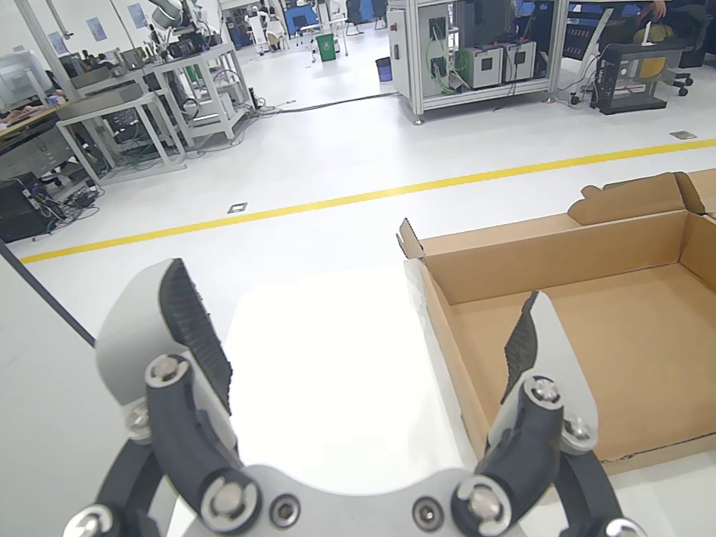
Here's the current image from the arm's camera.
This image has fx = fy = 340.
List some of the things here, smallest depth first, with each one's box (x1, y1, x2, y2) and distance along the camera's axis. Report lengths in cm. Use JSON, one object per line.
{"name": "black computer monitor", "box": [59, 54, 85, 78], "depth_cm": 351.1}
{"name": "blue trash bin", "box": [376, 57, 393, 82], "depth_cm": 432.8}
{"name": "green trash bin", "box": [316, 33, 336, 62], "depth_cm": 595.3}

